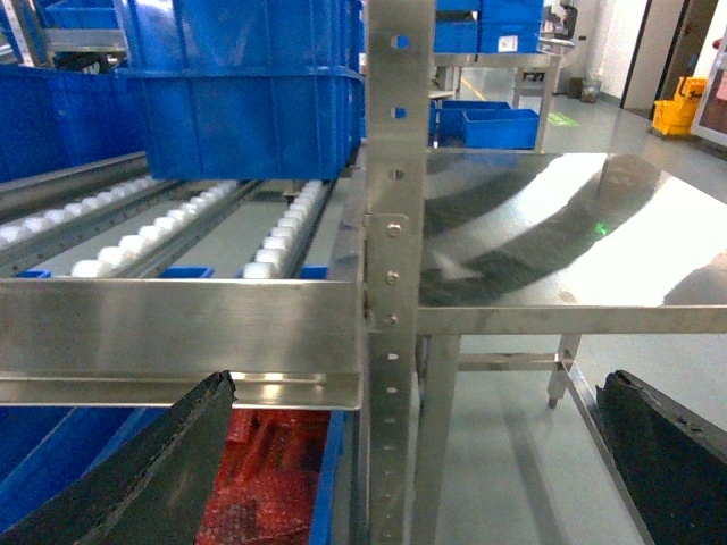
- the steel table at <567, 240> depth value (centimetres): 64.1
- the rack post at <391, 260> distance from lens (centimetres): 41.2
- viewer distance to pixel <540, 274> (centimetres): 55.5
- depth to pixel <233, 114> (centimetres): 69.3
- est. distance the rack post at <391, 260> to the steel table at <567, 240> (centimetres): 34.8
